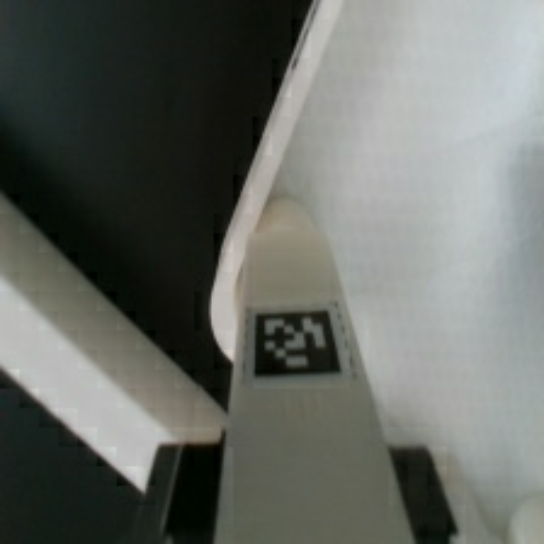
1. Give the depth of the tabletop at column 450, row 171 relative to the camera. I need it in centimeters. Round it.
17 centimeters.
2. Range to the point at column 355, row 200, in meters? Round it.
0.17 meters.
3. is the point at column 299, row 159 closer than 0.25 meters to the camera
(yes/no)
Yes.
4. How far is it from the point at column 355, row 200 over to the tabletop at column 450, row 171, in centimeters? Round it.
4 centimeters.
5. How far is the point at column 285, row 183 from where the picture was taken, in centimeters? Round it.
17 centimeters.
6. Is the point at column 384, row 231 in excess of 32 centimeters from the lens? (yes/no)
No.
